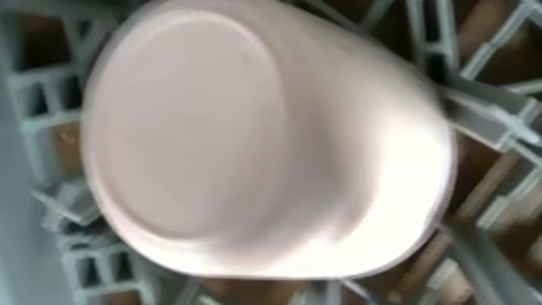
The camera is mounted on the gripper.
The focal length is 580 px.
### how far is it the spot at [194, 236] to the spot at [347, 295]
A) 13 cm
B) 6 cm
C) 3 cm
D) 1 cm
A

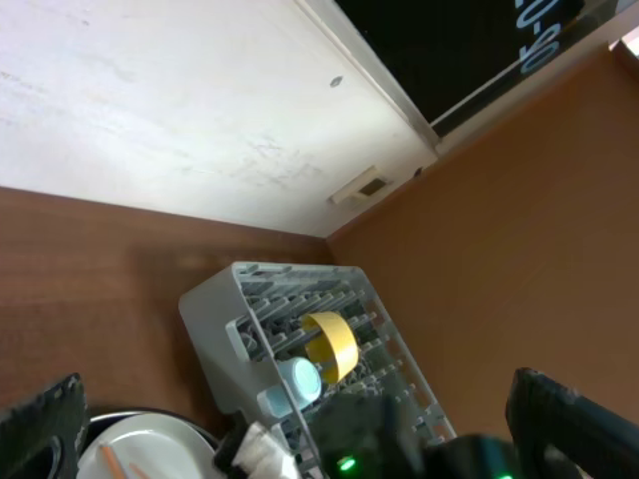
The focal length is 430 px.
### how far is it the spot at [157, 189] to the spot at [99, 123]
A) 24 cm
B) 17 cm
B

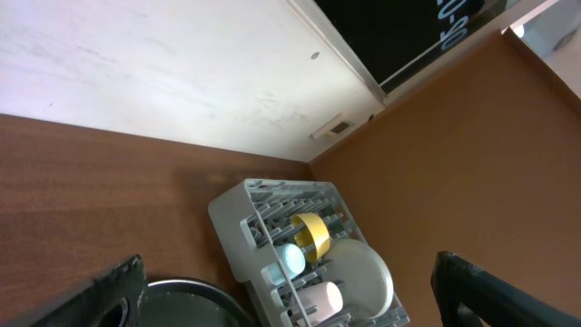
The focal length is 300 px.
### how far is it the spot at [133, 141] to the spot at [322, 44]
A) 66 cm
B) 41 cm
B

